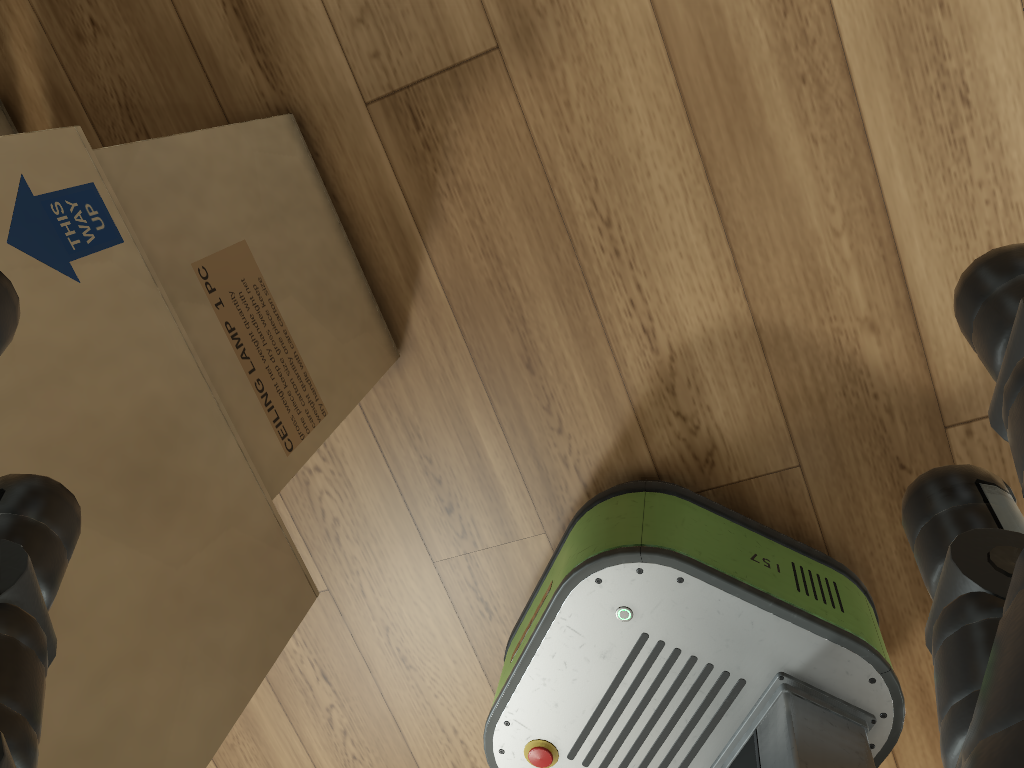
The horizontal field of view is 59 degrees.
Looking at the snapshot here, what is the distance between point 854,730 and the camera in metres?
1.064

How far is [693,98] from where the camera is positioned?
1.113 m

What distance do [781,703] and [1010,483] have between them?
17.94 inches

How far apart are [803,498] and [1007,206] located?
18.16 inches

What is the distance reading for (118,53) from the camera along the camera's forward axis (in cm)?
121.9

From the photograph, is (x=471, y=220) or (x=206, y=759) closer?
(x=206, y=759)

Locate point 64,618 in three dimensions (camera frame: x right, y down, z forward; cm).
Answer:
(-29.7, 15.5, 59.4)

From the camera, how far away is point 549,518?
1.357 m

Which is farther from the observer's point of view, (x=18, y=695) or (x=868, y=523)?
(x=868, y=523)

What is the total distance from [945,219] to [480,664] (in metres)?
0.961

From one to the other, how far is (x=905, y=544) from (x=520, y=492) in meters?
0.555

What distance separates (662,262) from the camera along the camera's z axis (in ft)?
3.909

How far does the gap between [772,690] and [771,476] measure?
305 millimetres

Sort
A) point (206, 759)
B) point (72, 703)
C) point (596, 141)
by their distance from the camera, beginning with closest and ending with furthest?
point (72, 703)
point (206, 759)
point (596, 141)

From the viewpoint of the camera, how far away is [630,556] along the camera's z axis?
1072mm

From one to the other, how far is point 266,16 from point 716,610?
0.944 meters

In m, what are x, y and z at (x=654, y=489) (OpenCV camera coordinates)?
(0.193, 0.143, 1.216)

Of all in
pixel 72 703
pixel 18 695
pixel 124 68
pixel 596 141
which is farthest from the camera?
pixel 124 68

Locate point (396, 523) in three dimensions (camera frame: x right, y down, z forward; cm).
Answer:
(-18.1, 21.9, 140.8)

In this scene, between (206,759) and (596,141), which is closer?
(206,759)

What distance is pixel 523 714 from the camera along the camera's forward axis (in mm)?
1182

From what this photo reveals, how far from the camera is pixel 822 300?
1173 millimetres

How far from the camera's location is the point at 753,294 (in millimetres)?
1186
